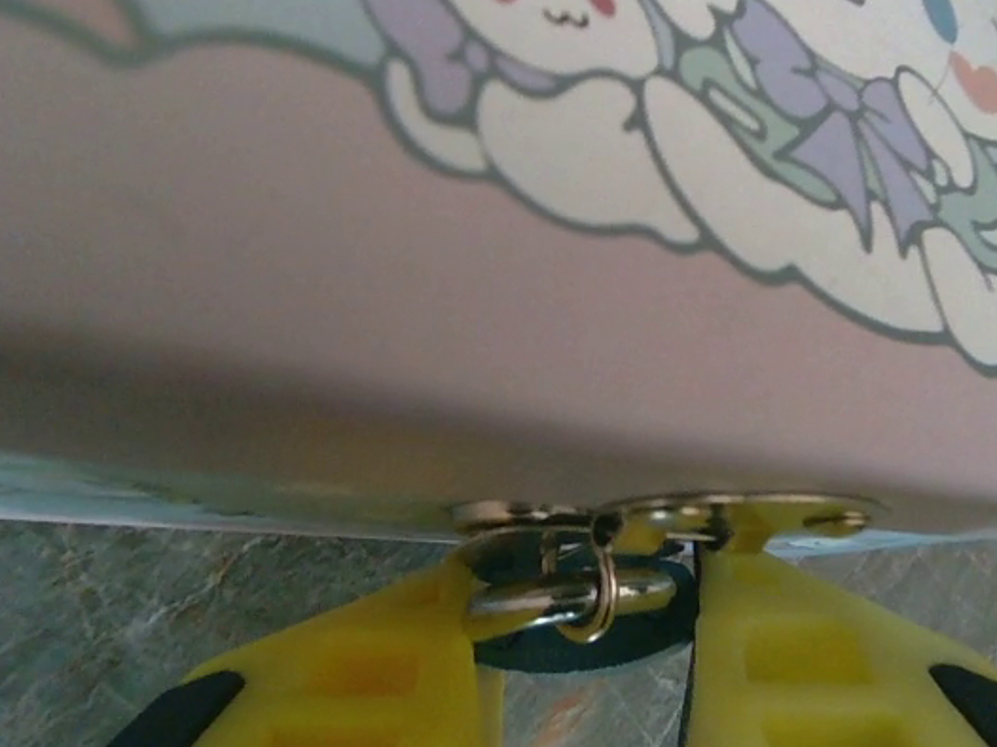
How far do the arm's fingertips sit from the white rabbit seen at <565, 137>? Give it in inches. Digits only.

2.5

